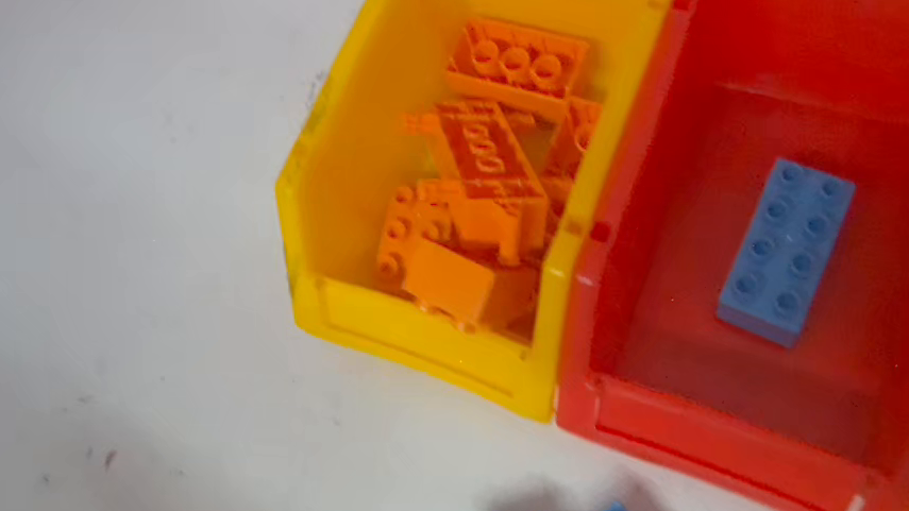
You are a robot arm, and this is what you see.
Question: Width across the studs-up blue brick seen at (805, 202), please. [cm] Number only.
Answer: 3.3

